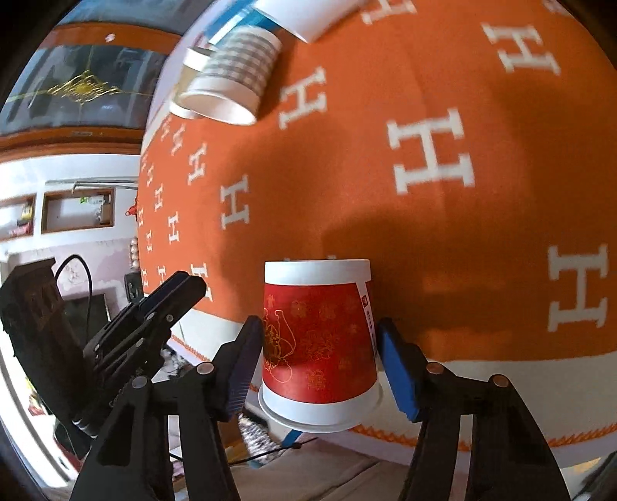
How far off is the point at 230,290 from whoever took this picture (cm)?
Roughly 23.3 centimeters
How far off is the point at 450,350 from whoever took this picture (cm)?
Roughly 11.6 centimeters
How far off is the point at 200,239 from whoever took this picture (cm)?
Roughly 26.3 centimeters
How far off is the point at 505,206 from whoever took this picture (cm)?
Roughly 9.1 centimeters
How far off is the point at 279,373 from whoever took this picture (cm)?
Roughly 9.9 centimeters
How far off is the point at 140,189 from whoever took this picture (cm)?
Roughly 47.4 centimeters
